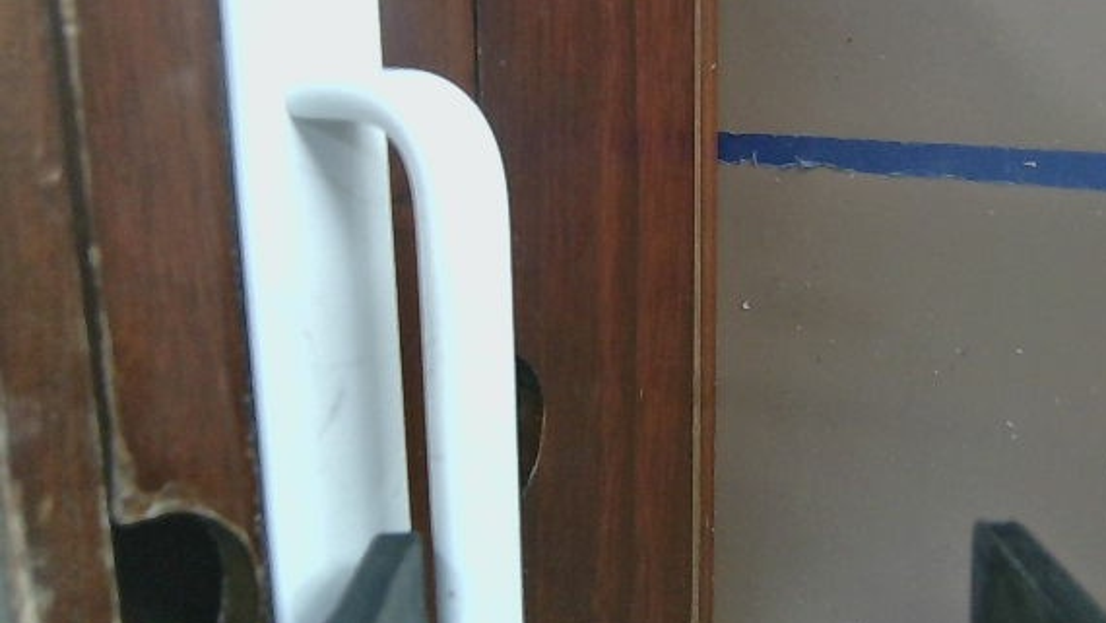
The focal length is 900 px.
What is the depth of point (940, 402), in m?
0.26
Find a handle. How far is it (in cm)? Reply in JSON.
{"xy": [317, 103], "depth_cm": 13.3}
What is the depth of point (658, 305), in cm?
25.8
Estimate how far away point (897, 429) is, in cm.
26.6
